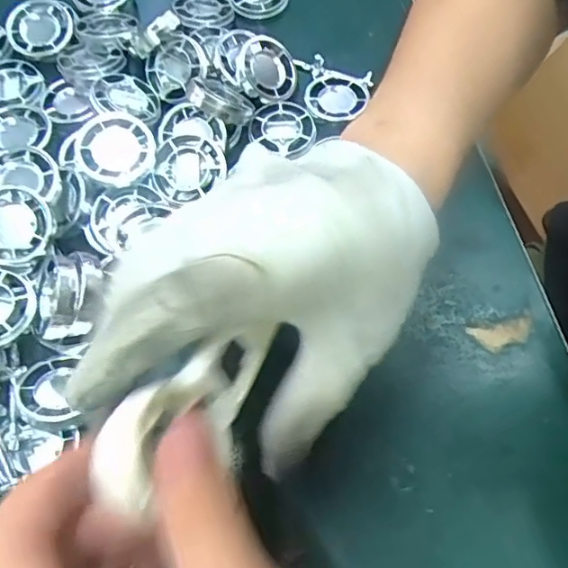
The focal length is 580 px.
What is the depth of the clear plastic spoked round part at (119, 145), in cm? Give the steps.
Edges: (73, 149), (156, 149)
True size ≈ 4.3 cm
Apparent size = 156 - 73 = 83 px
Depth = focal length * true size / apparent size = 580 * 4.3 / 83 = 30.0 cm
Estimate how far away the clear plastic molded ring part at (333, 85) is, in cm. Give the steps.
Edges: (305, 88), (373, 88)
True size ≈ 4.2 cm
Apparent size = 373 - 305 = 68 px
Depth = focal length * true size / apparent size = 580 * 4.2 / 68 = 35.8 cm
